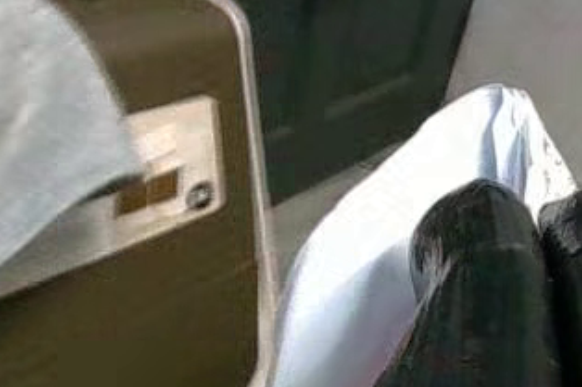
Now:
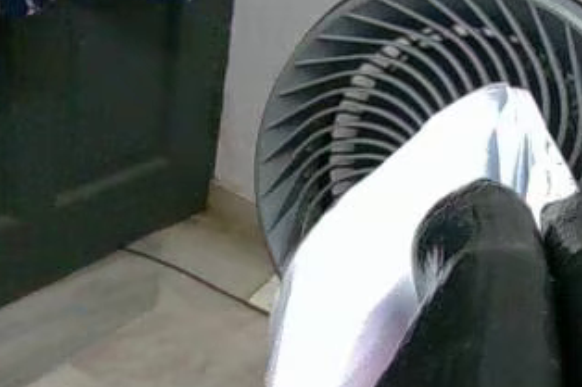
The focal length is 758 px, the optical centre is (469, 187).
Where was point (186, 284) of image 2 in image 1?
hidden
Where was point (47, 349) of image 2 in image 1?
hidden
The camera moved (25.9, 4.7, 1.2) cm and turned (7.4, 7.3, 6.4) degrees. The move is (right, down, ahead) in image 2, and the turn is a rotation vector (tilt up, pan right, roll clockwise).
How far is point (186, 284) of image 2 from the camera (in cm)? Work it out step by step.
In image 1: hidden, so can't triangulate
Depth by eye ≈ 132.3 cm
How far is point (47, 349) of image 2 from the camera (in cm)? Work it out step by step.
In image 1: hidden, so can't triangulate
Depth by eye ≈ 111.9 cm
